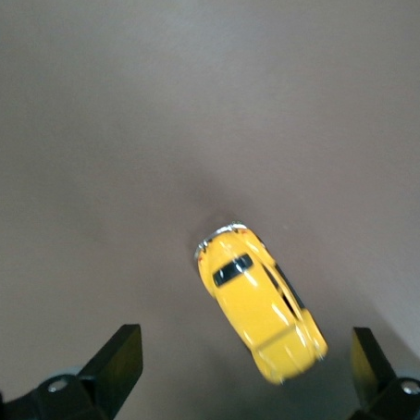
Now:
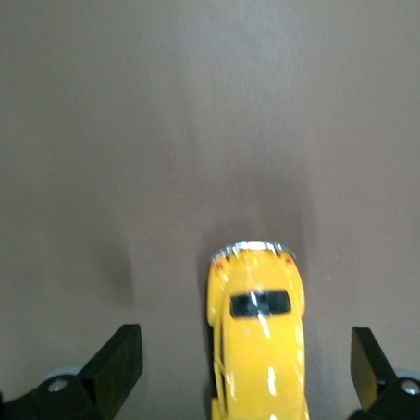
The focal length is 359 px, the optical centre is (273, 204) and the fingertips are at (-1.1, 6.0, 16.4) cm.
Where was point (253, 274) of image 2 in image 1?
[221, 252]
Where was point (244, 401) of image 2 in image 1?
[258, 338]
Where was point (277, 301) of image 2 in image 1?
[242, 263]
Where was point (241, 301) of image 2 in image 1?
[219, 274]
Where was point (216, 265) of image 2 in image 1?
[199, 258]
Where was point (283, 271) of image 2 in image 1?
[241, 241]
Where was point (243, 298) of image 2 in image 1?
[219, 271]
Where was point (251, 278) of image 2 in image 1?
[221, 256]
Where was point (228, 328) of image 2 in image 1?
[219, 296]
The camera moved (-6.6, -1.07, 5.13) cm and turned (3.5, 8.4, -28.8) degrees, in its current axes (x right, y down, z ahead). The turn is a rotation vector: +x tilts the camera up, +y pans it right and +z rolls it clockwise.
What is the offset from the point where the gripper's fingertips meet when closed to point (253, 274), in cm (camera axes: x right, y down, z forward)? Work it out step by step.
In image 1: (221, 252)
Lens distortion: small
With the camera's turn undone = (221, 252) rotated by (-3.5, -8.4, 28.8) degrees = (144, 230)
Shift in x = 144 - 253 = -109 px
Pixels from centre = 144 - 273 = -129 px
Depth = (focal length * move right - pixels from centre * move ahead) / shift = (359 * (-6.6) - (-129) * 5.13) / (-109) = (-2369.4 - (-661.77)) / (-109) = -1707.63 / (-109) = 15.7 cm
Right of the camera = (x - centre x) * depth / focal length = (253 - 273) * 15.7 / 359 = -0.9 cm
Down from the camera = (y - centre y) * depth / focal length = (274 - 204) * 15.7 / 359 = 3.1 cm
From the fingertips = (right, down, depth) - fingertips = (-0.9, 3.1, 15.7) - (-1.1, 6.0, 16.4) = (0.2, -2.9, -0.7) cm
Between the fingers? no
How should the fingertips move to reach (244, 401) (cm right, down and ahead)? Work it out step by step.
In image 1: (258, 338)
Lens distortion: small
With the camera's turn undone = (258, 338) rotated by (-3.5, -8.4, 28.8) degrees = (133, 329)
Shift in x = 133 - 244 = -111 px
Pixels from centre = 133 - 273 = -140 px
Depth = (focal length * move right - pixels from centre * move ahead) / shift = (359 * (-6.6) - (-140) * 5.13) / (-111) = (-2369.4 - (-718.2)) / (-111) = -1651.2 / (-111) = 14.9 cm
Right of the camera = (x - centre x) * depth / focal length = (244 - 273) * 14.9 / 359 = -1.2 cm
Down from the camera = (y - centre y) * depth / focal length = (401 - 204) * 14.9 / 359 = 8.2 cm
From the fingertips = (right, down, depth) - fingertips = (-1.2, 8.2, 14.9) - (-1.1, 6.0, 16.4) = (-0.1, 2.2, -1.5) cm
Between the fingers? no
